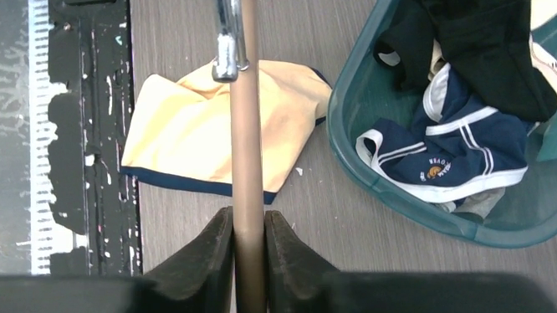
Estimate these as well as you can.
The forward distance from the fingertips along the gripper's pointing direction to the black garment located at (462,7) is 266 mm.
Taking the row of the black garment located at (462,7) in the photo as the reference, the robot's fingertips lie below it.
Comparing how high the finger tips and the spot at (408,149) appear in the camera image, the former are lower.
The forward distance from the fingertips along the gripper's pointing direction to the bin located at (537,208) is 123 mm.
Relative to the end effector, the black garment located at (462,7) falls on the right.
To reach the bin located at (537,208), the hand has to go right.
